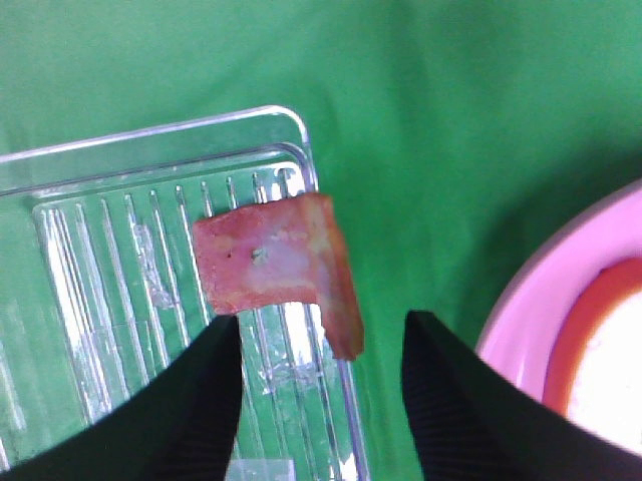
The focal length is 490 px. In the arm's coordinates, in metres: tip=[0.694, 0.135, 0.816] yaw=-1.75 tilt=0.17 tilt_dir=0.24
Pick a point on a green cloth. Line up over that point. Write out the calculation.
Green cloth: pixel (471, 122)
Going straight down, the gripper lands at: (319, 339)
Error right in the image ≈ 0.053 m
Error up in the image ≈ 0.054 m
Image right, in the arm's axes = (cos(yaw), sin(yaw)) = (cos(-1.75), sin(-1.75)) = (-0.178, -0.984)
Image up, in the arm's axes = (-sin(yaw), cos(yaw)) = (0.984, -0.178)
Move = error right * image right + error up * image up = 0.053 * (-0.178, -0.984) + 0.054 * (0.984, -0.178) = (0.044, -0.062) m
Target = tip + move = (0.694, 0.135) + (0.044, -0.062) = (0.738, 0.073) m
Distance to move = sqrt(0.044^2 + (-0.062)^2) = 0.076 m
Lined up before moving (within 0.02 m)? 0.076 >= 0.02, so no
